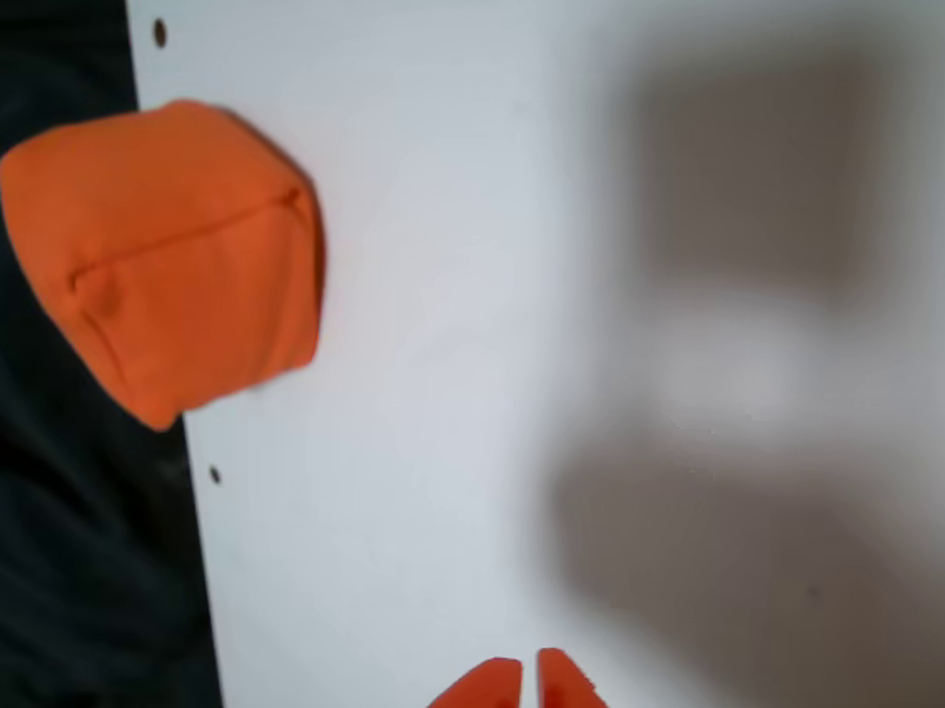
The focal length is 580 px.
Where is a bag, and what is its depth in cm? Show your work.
Location: (166, 249)
Edge pixels: (116, 116), (240, 389)
Apparent size = sqrt((240 - 116)^2 + (389 - 116)^2) = 300 px
Actual size: about 7.1 cm
Depth = focal length * actual size / apparent size = 580 * 7.1 / 300 = 13.7 cm
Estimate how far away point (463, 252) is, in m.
0.120
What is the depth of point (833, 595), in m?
0.098
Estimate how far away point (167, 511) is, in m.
0.362
